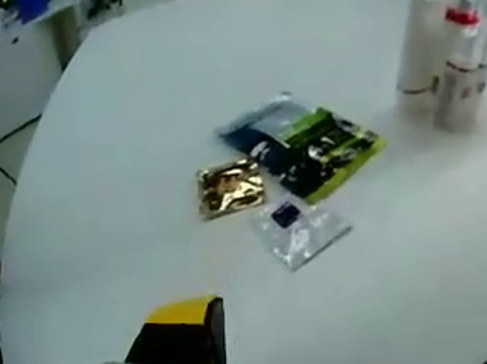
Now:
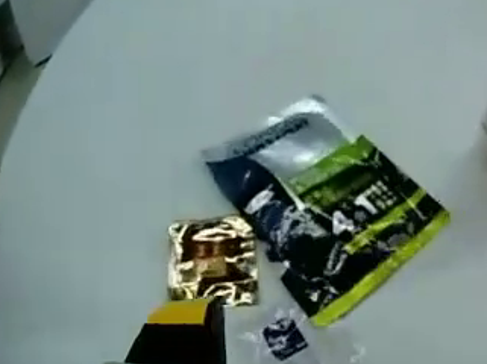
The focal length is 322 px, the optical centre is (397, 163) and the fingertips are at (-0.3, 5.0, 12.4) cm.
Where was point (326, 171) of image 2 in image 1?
[299, 128]
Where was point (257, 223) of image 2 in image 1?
[259, 159]
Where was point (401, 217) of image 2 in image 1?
[352, 144]
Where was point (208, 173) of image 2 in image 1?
[222, 141]
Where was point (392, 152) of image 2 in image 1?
[341, 113]
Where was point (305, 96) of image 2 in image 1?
[278, 93]
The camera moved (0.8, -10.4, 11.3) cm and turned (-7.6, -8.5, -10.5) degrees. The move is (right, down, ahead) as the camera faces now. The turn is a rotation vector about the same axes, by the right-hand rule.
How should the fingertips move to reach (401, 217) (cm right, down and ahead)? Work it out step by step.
Same point in image 1: (352, 144)
Lens distortion: small
With the camera's turn undone = (352, 144) rotated by (7.6, 8.5, 10.5) degrees = (408, 97)
Parallax in y = 97 − 217 = -120 px
Pixels from centre = 97 − 163 = -66 px
Depth = (focal length × move down − pixels from centre × move ahead) ÷ parallax = (322 × (-10.4) − (-66) × 11.3) ÷ (-120) = (-3348.8 − (-745.8)) ÷ (-120) = -2603 ÷ (-120) = 21.7 cm
Right of the camera = (x − centre x) × depth ÷ focal length = (401 − 397) × 21.7 ÷ 322 = 0.3 cm
Down from the camera = (y − centre y) × depth ÷ focal length = (217 − 163) × 21.7 ÷ 322 = 3.6 cm
From the fingertips = (right, down, depth) − fingertips = (0.3, 3.6, 21.7) − (-0.3, 5.0, 12.4) = (0.6, -1.4, 9.3) cm
Would the fingertips close on that exact spot? no
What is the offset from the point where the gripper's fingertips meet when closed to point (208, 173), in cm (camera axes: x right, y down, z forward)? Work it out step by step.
Same point in image 1: (222, 141)
Lens distortion: too large to triangulate
Depth by eye ≈ 21.1 cm
Right of the camera ≈ -14.2 cm
Down from the camera ≈ 0.8 cm
From the fingertips = (right, down, depth) − fingertips = (-14.2, 0.8, 21.1) − (-0.3, 5.0, 12.4) = (-13.9, -4.2, 8.7) cm
Would the fingertips close on that exact spot? no
